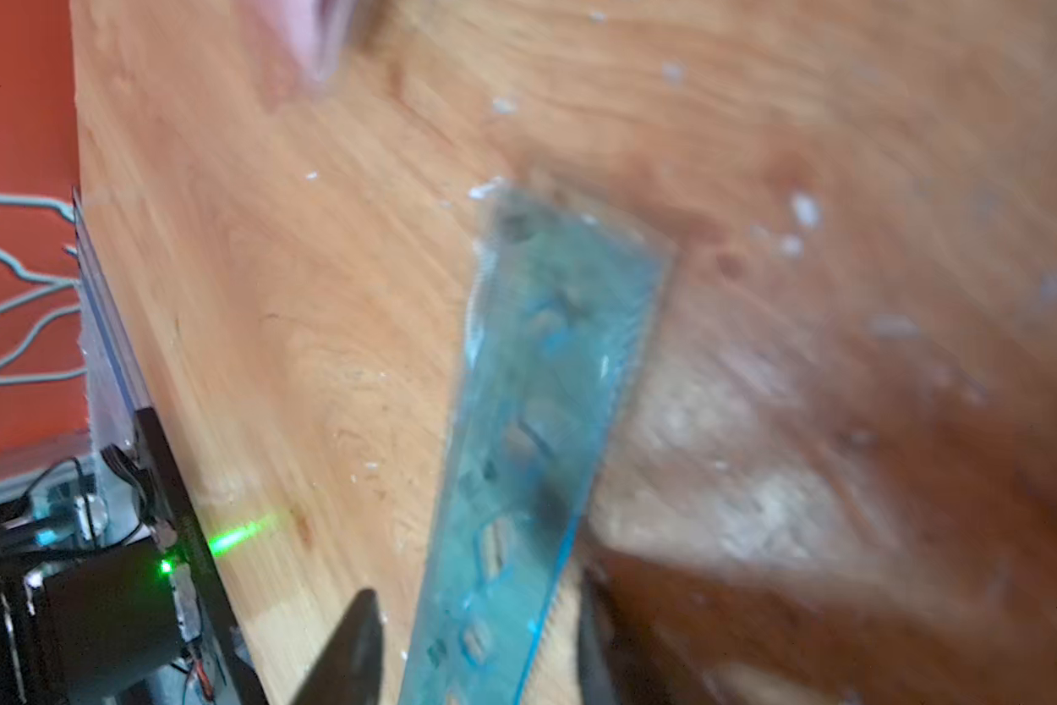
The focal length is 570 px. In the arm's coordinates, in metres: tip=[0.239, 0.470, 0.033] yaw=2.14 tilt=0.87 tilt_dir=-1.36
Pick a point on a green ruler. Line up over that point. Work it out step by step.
Green ruler: pixel (533, 465)
Where the gripper would land: (545, 579)
Gap right in the picture: about -0.004 m
Gap up in the picture: about 0.020 m
Picture right, in the arm's axes = (cos(yaw), sin(yaw)) = (cos(2.14), sin(2.14)) = (-0.539, 0.842)
Picture up, in the arm's axes = (-sin(yaw), cos(yaw)) = (-0.842, -0.539)
Move = gap right * picture right + gap up * picture up = -0.004 * (-0.539, 0.842) + 0.020 * (-0.842, -0.539) = (-0.015, -0.014) m
Goal = tip + move = (0.239, 0.470) + (-0.015, -0.014) = (0.224, 0.456) m
Distance to move = sqrt((-0.015)^2 + (-0.014)^2) = 0.021 m
Lined up to begin with (within 0.02 m)? 0.021 >= 0.02, so no
